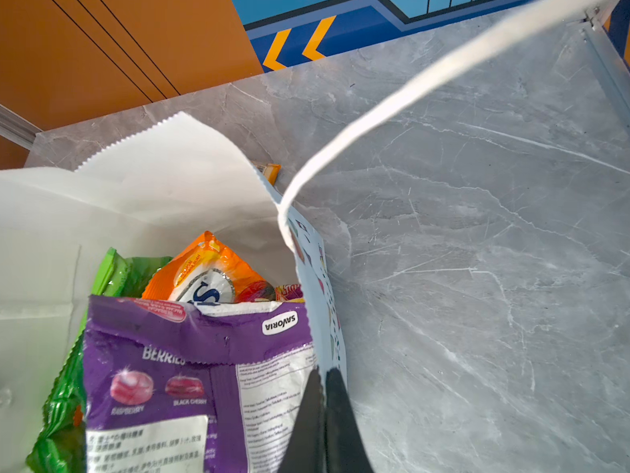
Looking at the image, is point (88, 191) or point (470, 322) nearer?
point (88, 191)

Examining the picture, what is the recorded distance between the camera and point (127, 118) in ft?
1.972

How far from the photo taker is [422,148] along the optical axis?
0.398m

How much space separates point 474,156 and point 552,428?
0.998 feet

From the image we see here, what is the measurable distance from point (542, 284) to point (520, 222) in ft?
0.242

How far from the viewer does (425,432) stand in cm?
29.2

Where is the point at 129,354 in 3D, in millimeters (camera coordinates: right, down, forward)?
(-69, 41, 104)

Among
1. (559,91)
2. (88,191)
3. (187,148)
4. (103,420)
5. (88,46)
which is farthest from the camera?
(88,46)

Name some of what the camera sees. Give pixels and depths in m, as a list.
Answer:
- purple packet (182, 371): 0.112 m

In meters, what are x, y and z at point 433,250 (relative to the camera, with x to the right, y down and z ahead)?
(0.155, 0.017, 0.348)

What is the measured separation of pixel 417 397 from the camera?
0.996ft

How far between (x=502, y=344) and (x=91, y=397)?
0.355 meters

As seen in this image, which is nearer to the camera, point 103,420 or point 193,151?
point 103,420

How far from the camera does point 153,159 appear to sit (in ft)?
0.408

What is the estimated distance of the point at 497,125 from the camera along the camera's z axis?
379mm

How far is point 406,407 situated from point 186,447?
273mm

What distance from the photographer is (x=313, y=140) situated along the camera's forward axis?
45.4 cm

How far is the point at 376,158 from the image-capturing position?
412 millimetres
